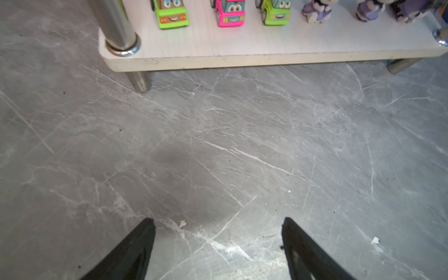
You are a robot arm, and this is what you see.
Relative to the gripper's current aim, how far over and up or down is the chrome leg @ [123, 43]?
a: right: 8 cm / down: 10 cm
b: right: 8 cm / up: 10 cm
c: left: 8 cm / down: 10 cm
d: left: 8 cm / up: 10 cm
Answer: d
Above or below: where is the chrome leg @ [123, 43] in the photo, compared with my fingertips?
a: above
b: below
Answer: a
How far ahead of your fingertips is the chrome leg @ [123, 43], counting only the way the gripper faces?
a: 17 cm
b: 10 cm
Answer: b
